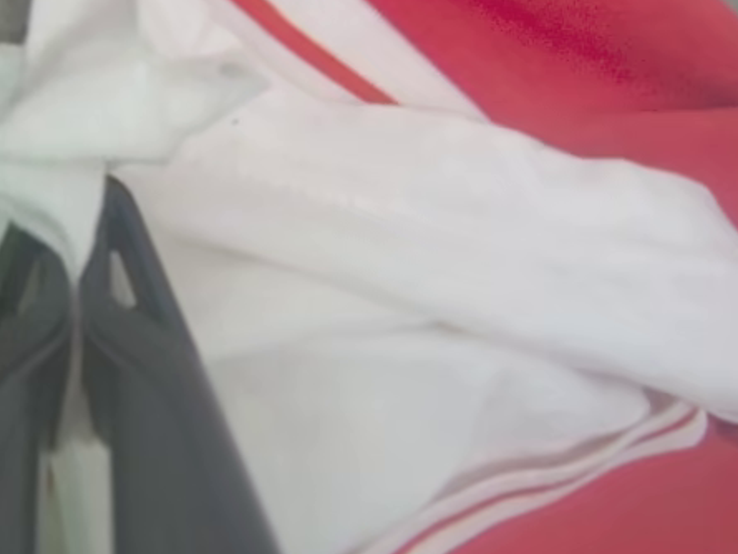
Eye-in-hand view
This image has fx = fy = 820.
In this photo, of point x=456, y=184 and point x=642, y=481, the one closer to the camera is point x=456, y=184.
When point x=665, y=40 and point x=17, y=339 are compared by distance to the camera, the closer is point x=17, y=339.
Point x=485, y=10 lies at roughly 164 millimetres from the camera.
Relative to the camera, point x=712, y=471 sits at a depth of 229 millimetres.
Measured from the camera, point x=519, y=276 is 153 millimetres away.
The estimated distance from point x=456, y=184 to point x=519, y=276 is 20 millimetres.
